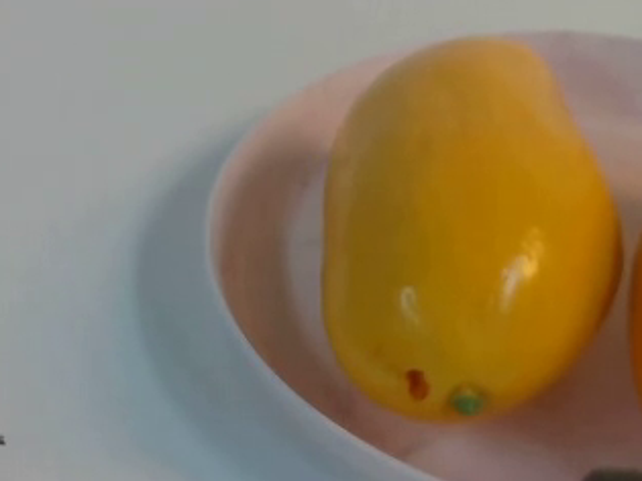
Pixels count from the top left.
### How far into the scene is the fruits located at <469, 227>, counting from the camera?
24.9cm

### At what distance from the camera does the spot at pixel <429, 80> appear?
28.5cm

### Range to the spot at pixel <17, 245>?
33.5cm

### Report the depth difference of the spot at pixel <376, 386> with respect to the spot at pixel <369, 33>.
-16.6cm

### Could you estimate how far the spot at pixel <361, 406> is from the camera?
28.6cm

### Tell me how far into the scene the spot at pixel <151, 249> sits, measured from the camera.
33.4cm

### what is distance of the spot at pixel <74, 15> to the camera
43.2cm

